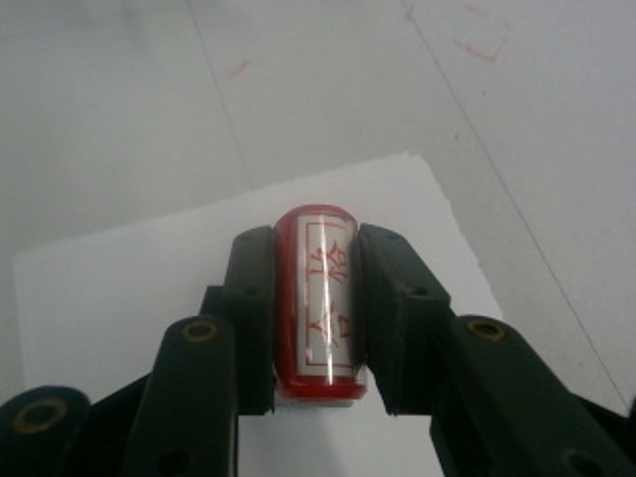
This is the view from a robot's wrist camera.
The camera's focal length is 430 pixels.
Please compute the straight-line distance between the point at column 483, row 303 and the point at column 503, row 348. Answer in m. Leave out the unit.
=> 0.087
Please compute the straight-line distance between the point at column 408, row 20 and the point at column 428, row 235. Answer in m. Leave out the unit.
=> 0.102
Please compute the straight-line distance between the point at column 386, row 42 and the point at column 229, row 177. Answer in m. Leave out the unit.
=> 0.093
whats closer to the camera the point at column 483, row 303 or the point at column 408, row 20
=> point at column 483, row 303
